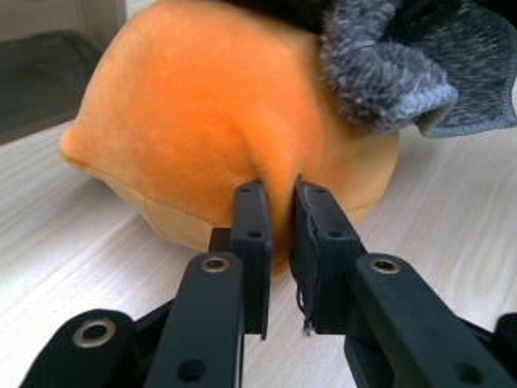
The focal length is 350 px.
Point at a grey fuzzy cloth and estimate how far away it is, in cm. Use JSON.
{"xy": [456, 60], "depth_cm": 17.4}
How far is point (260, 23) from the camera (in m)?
0.109
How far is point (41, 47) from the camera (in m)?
0.283
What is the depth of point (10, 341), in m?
0.143
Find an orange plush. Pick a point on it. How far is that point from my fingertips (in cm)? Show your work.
Where the fingertips would meet: pixel (278, 217), depth ≈ 11.4 cm
Orange plush: pixel (209, 115), depth ≈ 11.1 cm
Ahead = object depth - fingertip depth = 11.1 - 11.4 = -0.3 cm
Right of the fingertips ≈ -2.2 cm
Down from the fingertips ≈ -3.2 cm
Straight-line distance = √(ahead² + right² + down²) = √((-0.3)² + (-2.2)² + (-3.2)²) = 3.9 cm
